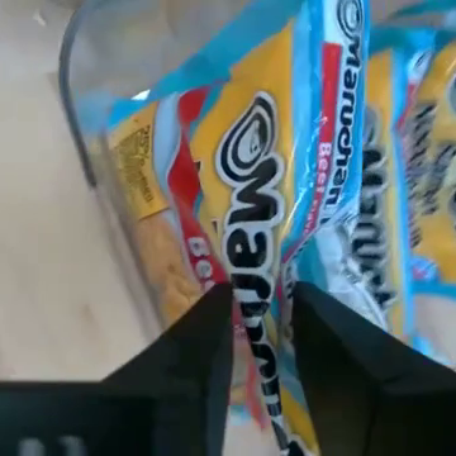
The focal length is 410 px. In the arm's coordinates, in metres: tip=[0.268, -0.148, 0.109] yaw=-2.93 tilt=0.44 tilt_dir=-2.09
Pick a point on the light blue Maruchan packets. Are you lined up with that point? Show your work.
Light blue Maruchan packets: at (297, 190)
Going straight down, the gripper lands at: (265, 300)
Error right in the image: about 0.000 m
Error up in the image: about 0.028 m
Image right, in the arm's axes = (cos(yaw), sin(yaw)) = (cos(-2.93), sin(-2.93)) = (-0.978, -0.210)
Image up, in the arm's axes = (-sin(yaw), cos(yaw)) = (0.210, -0.978)
Move = error right * image right + error up * image up = 0.000 * (-0.978, -0.210) + 0.028 * (0.210, -0.978) = (0.006, -0.027) m
New position = tip + move = (0.268, -0.148) + (0.006, -0.027) = (0.274, -0.175) m
Length of the move = sqrt(0.006^2 + (-0.027)^2) = 0.028 m
Lined up (within 0.02 m)? 0.028 >= 0.02, so no
